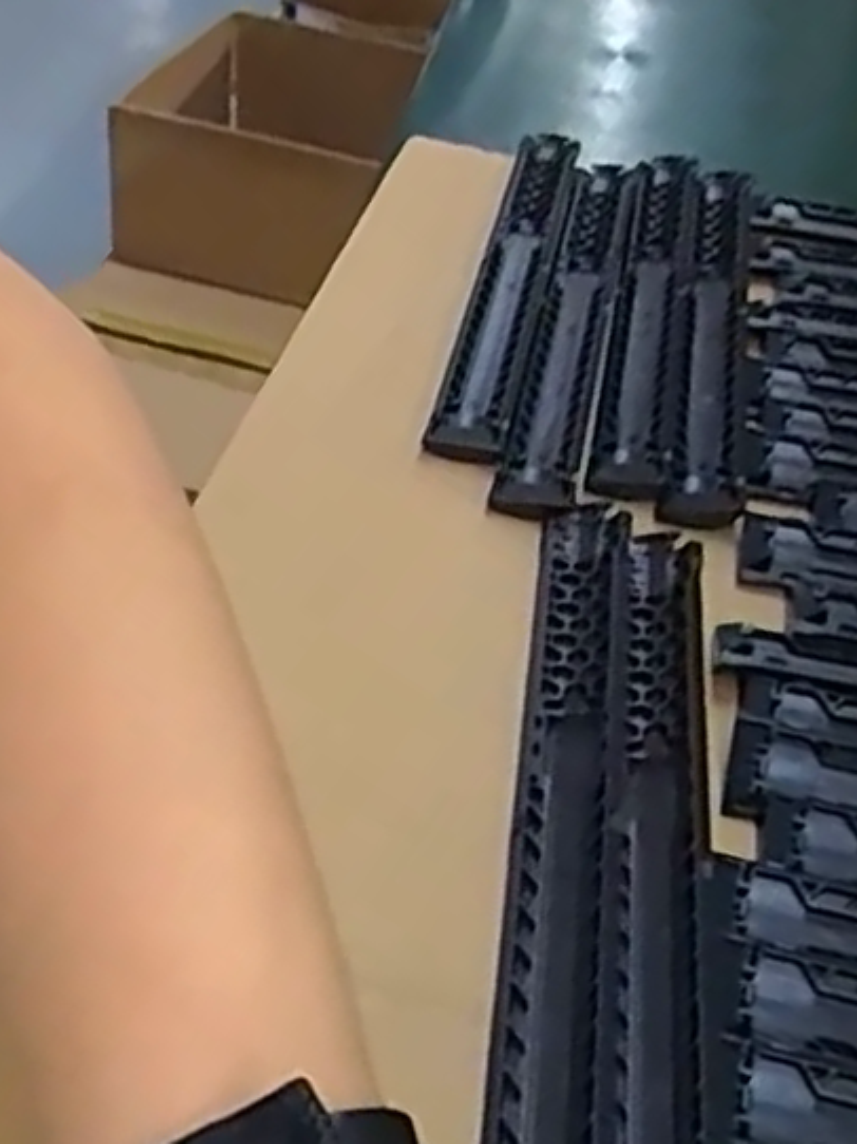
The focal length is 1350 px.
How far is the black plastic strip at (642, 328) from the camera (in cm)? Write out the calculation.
Endpoints: (660, 157), (621, 498)
Physical span ≈ 12.6 cm
Apparent span = sqrt((660 - 621)^2 + (498 - 157)^2) = 343 px
Depth = focal length * physical span / apparent span = 1350 * 12.6 / 343 = 49.6 cm
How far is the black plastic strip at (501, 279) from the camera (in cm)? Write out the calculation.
Endpoints: (546, 135), (458, 460)
Physical span ≈ 12.6 cm
Apparent span = sqrt((546 - 458)^2 + (460 - 135)^2) = 337 px
Depth = focal length * physical span / apparent span = 1350 * 12.6 / 337 = 50.5 cm
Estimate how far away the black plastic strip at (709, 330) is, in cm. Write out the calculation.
Endpoints: (709, 171), (697, 527)
Physical span ≈ 12.8 cm
Apparent span = sqrt((709 - 697)^2 + (527 - 171)^2) = 356 px
Depth = focal length * physical span / apparent span = 1350 * 12.8 / 356 = 48.5 cm
